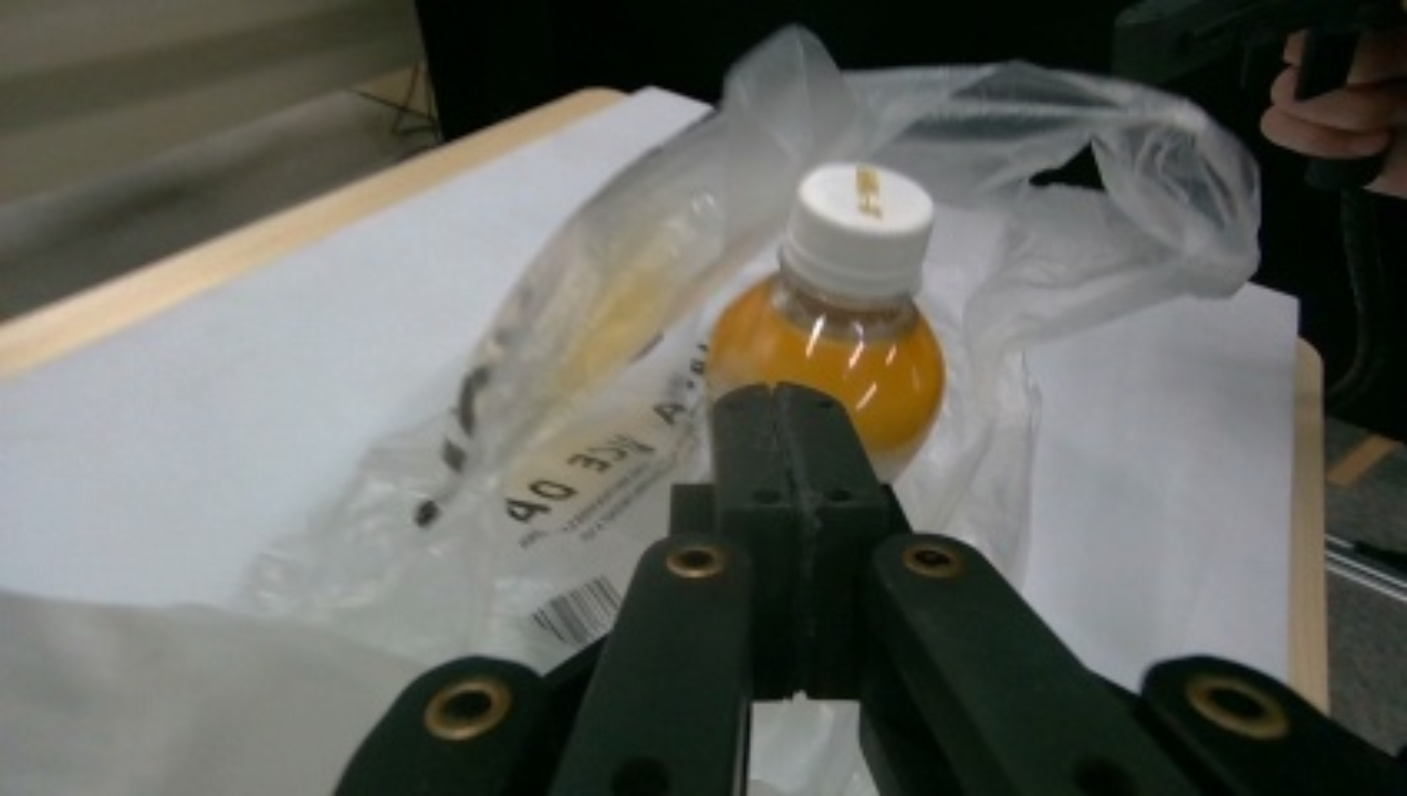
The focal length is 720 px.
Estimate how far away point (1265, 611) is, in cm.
28.5
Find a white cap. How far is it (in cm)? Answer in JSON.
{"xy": [861, 210], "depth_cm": 14.9}
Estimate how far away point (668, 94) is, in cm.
59.9
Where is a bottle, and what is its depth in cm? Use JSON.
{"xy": [827, 330], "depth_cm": 16.3}
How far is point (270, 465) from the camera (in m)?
0.30
